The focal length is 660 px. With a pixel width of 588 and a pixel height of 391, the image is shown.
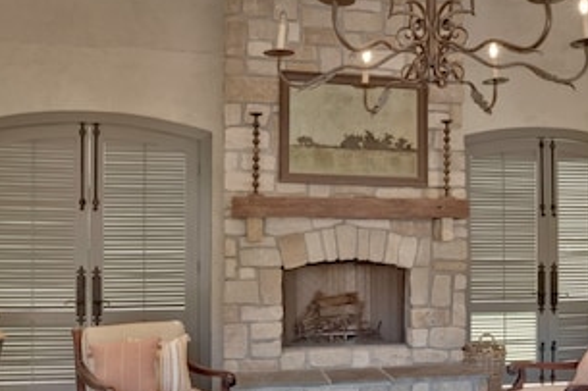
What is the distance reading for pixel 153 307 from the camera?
5852 mm

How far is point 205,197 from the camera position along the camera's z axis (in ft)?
19.5

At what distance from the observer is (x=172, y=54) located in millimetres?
5998

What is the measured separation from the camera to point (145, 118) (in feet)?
19.5

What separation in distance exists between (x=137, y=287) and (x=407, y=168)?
254cm

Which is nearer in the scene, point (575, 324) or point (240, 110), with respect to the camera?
point (240, 110)

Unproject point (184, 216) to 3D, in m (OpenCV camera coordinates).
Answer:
(-0.94, 0.19, 5.94)

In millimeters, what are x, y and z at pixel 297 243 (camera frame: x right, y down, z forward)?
(41, 377, 5128)

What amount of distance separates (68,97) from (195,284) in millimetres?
1909

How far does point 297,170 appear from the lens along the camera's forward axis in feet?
17.1

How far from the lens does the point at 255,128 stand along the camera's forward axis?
512 centimetres

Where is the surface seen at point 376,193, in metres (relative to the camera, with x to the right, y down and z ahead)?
(0.67, -0.01, 5.24)

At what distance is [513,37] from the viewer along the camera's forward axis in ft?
20.2

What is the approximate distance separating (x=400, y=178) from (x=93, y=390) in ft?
8.95

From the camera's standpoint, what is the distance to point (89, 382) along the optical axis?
385cm

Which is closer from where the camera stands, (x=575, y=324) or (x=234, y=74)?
(x=234, y=74)

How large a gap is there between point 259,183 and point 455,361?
2.08m

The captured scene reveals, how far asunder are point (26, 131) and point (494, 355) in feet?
14.4

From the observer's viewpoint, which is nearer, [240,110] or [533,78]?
[240,110]

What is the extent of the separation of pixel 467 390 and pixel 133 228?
3112 millimetres

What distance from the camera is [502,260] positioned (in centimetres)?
630
